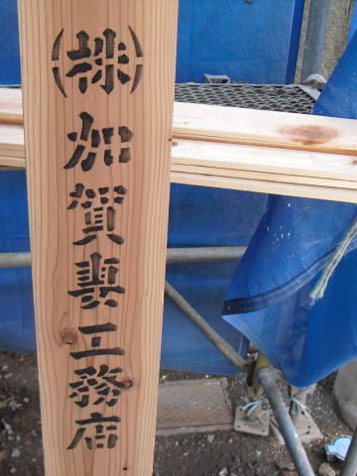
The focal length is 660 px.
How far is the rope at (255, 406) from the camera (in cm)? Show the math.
Endpoints: (244, 412), (265, 398)
True span: about 8.5 cm
Span in pixels = sqrt((265 - 244)^2 + (412 - 398)^2) = 25 px
Distance = focal length * true span / span in pixels = 660 * 8.5 / 25 = 224.4 cm
